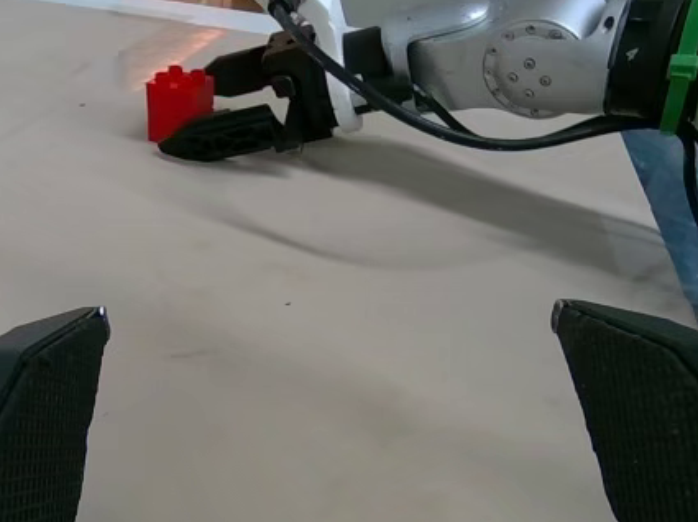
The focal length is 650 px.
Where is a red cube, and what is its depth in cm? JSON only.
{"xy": [174, 99], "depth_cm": 38.0}
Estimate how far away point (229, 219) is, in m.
0.33
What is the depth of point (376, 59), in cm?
36.4
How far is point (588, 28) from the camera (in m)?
0.31
